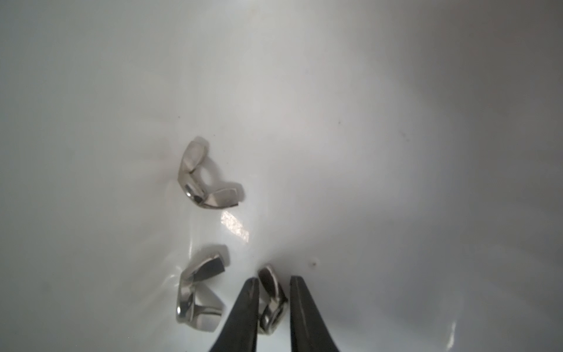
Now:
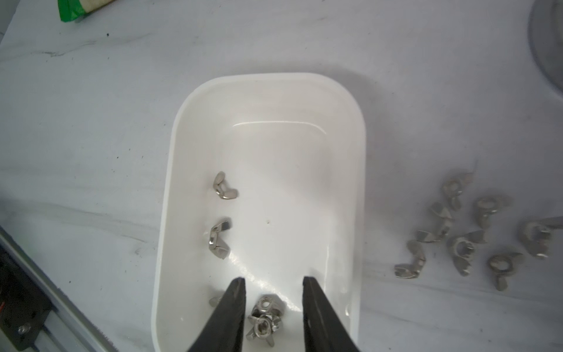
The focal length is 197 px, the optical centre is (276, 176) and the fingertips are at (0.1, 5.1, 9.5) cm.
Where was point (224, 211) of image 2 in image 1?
[210, 233]
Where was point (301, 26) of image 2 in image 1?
out of view
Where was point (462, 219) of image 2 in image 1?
out of view
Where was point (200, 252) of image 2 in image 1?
[160, 319]
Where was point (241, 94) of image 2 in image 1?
out of view
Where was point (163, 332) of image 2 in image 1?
out of view
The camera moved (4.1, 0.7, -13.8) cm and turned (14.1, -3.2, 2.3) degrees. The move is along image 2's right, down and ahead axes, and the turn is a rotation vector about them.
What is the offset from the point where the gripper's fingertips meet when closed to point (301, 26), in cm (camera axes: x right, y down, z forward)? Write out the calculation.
Match in image 1: out of view, so can't triangulate
Depth: about 23.3 cm
Right of the camera: about 3.0 cm
Down from the camera: about -16.5 cm
Offset = (right, down, depth) - fingertips = (3.0, -16.5, 23.3) - (0.1, 5.1, 9.5) = (2.9, -21.6, 13.8) cm
Is that point where the fingertips would close? no
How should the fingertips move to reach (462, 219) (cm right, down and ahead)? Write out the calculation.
Match in image 1: out of view, so can't triangulate
Depth: about 18.1 cm
Right of the camera: about 17.2 cm
Down from the camera: about 3.7 cm
Offset = (right, down, depth) - fingertips = (17.2, 3.7, 18.1) - (0.1, 5.1, 9.5) = (17.1, -1.4, 8.6) cm
Is that point where the fingertips would close? no
